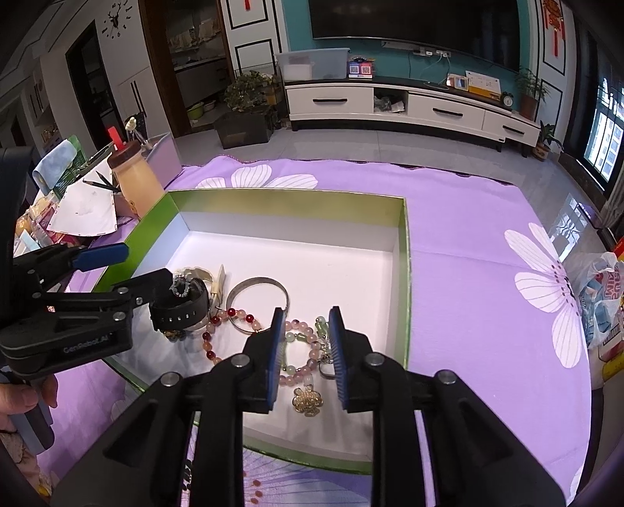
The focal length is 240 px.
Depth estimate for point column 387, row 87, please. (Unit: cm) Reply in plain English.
Seen from the camera, point column 387, row 87 lies at a depth of 125.4 centimetres.
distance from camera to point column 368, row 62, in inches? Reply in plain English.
Measured from the camera, point column 368, row 62 is 48.9 inches away.
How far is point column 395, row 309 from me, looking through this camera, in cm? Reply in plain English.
Point column 395, row 309 lies at roughly 17.6 centimetres from the camera.
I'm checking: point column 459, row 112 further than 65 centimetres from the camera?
Yes.
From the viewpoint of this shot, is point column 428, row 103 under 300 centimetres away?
Yes.
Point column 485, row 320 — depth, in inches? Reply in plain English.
Measured from the camera, point column 485, row 320 is 7.2 inches away.
